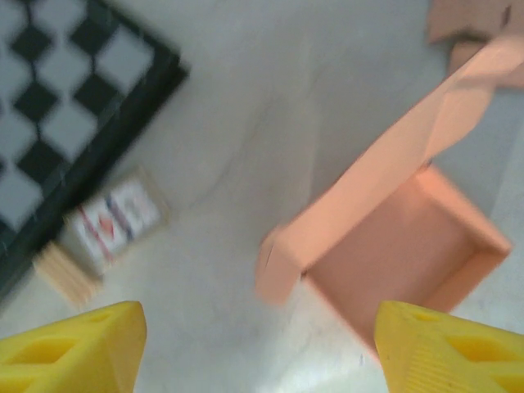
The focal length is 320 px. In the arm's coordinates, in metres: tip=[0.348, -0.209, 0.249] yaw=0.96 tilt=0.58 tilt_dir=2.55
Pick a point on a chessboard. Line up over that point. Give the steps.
Chessboard: at (86, 77)
Going straight down, the gripper lands at: (260, 260)
Error right in the image ~ -0.161 m
Error up in the image ~ 0.171 m
Image right, in the arm's axes = (cos(yaw), sin(yaw)) = (cos(0.96), sin(0.96)) = (0.574, 0.819)
Image up, in the arm's axes = (-sin(yaw), cos(yaw)) = (-0.819, 0.574)
Move = error right * image right + error up * image up = -0.161 * (0.574, 0.819) + 0.171 * (-0.819, 0.574) = (-0.232, -0.034) m
Target = tip + move = (0.348, -0.209) + (-0.232, -0.034) = (0.116, -0.243) m
Distance to move = sqrt((-0.232)**2 + (-0.034)**2) = 0.234 m
Lined up before the move (within 0.02 m)? 0.234 >= 0.02, so no
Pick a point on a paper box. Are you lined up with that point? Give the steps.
Paper box: at (394, 233)
Going straight down, the gripper lands at: (260, 260)
Error right in the image ~ 0.132 m
Error up in the image ~ 0.025 m
Image right, in the arm's axes = (cos(yaw), sin(yaw)) = (cos(0.96), sin(0.96)) = (0.574, 0.819)
Image up, in the arm's axes = (-sin(yaw), cos(yaw)) = (-0.819, 0.574)
Move = error right * image right + error up * image up = 0.132 * (0.574, 0.819) + 0.025 * (-0.819, 0.574) = (0.055, 0.122) m
Target = tip + move = (0.348, -0.209) + (0.055, 0.122) = (0.403, -0.087) m
Distance to move = sqrt(0.055**2 + 0.122**2) = 0.134 m
Lined up (within 0.02 m)? 0.134 >= 0.02, so no
